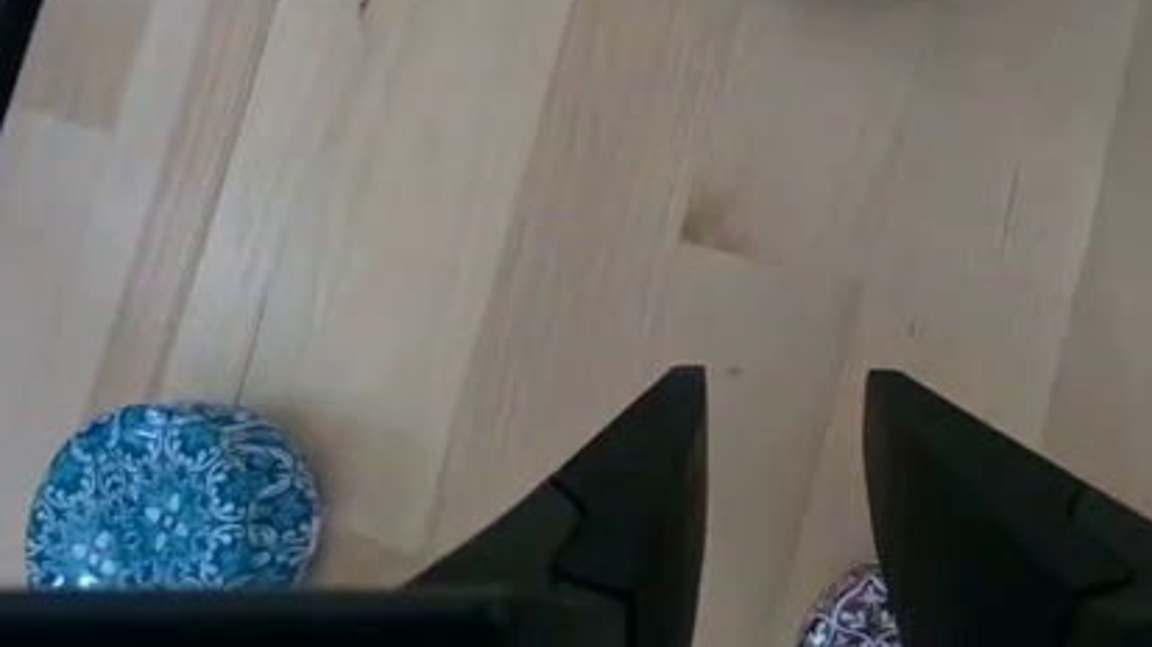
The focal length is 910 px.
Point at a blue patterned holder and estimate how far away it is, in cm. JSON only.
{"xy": [177, 492], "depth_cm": 20.3}
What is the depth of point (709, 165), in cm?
22.1
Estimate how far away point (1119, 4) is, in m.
0.206
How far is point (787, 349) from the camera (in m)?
0.210
